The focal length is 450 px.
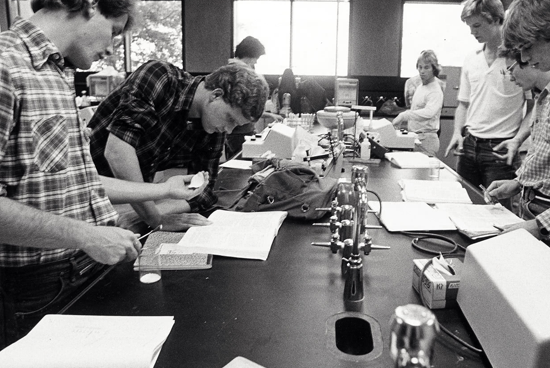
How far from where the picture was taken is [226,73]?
6.60ft

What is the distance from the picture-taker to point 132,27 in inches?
64.4

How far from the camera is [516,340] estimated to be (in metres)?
0.71

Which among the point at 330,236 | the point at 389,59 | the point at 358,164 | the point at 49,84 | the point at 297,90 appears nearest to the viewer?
the point at 49,84

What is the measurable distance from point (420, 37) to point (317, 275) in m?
7.53

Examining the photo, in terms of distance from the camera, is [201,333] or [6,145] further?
[6,145]

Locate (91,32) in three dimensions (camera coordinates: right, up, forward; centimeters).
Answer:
(-57, 47, 141)

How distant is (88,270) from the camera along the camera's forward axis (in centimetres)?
138

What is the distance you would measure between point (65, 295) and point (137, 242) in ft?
0.72

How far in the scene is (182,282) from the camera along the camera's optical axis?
1191 millimetres

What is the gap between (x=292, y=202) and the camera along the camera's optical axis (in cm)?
172

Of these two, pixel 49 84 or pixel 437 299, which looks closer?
pixel 437 299

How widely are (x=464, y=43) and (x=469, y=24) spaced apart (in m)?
5.53

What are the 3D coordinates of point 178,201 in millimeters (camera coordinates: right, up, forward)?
(-410, -75, 1951)

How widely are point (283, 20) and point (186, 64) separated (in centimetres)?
194

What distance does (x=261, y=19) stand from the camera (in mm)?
8097

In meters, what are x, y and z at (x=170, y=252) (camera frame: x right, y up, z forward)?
(-0.30, -0.19, 1.31)

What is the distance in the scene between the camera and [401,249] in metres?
1.42

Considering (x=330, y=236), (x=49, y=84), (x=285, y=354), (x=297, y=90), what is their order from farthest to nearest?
(x=297, y=90)
(x=330, y=236)
(x=49, y=84)
(x=285, y=354)

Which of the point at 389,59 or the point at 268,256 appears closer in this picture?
the point at 268,256

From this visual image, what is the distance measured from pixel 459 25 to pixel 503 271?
7.93 meters

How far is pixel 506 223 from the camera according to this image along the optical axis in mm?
1582

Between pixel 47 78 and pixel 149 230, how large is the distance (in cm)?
77
